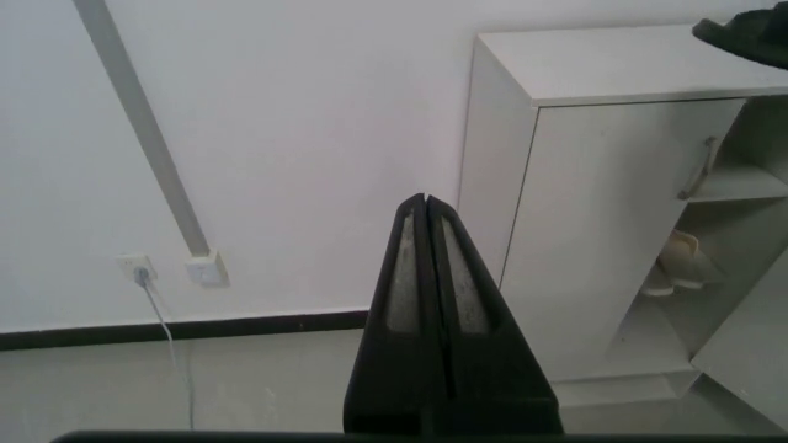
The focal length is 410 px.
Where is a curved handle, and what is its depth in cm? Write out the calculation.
Position in the image: (702, 171)
Endpoints: (686, 199), (716, 138)
Span in pixels = sqrt((716 - 686)^2 + (199 - 138)^2) = 68 px
Real span ≈ 8.1 cm
Distance from the camera = focal length * real span / span in pixels = 410 * 8.1 / 68 = 48.8 cm
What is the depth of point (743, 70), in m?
0.448
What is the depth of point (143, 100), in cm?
65.9
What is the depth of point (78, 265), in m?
0.889
